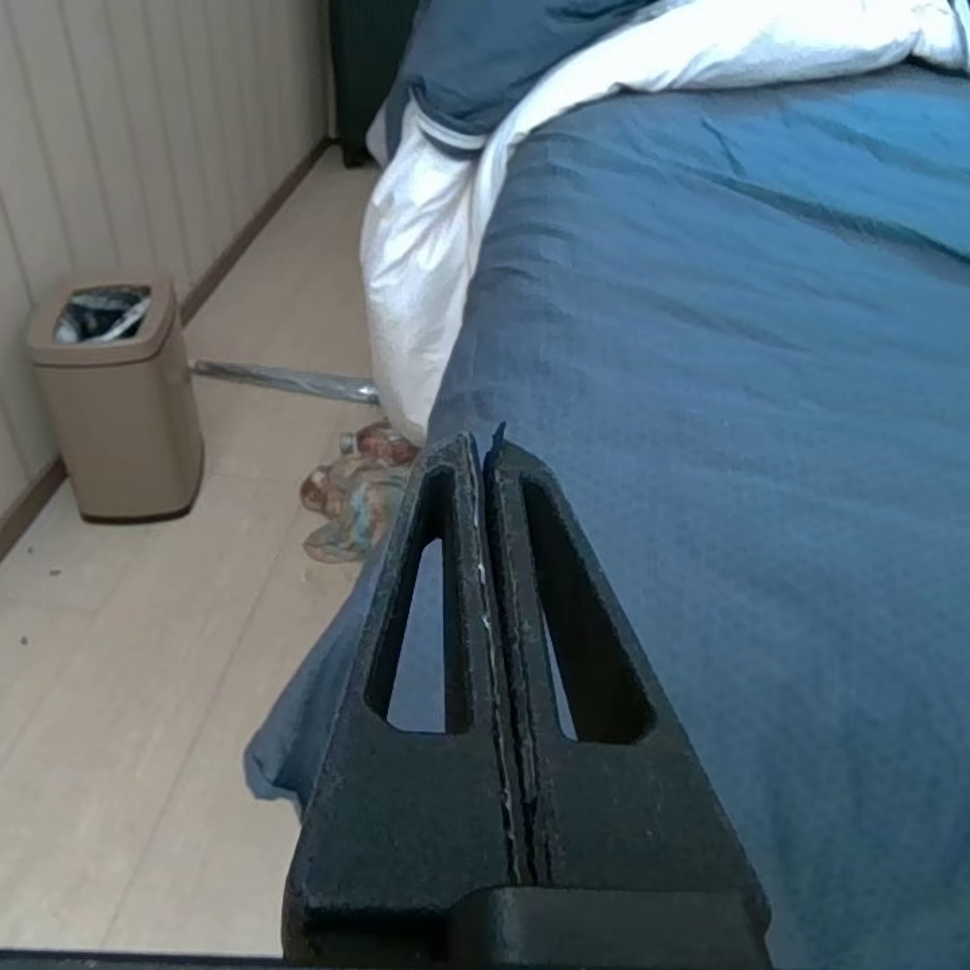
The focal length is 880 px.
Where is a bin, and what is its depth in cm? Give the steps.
Location: (116, 381)
Edge pixels: (92, 277), (139, 519)
Size in the image = √((139 − 92)² + (519 − 277)²) = 247 px
Physical size ≈ 29.5 cm
Distance = focal length × physical size / size in the image = 880 × 29.5 / 247 = 105.1 cm
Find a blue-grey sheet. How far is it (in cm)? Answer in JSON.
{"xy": [860, 345], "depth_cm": 47.1}
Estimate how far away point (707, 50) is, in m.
0.779
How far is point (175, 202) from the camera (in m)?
1.364
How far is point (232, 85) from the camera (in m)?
1.504
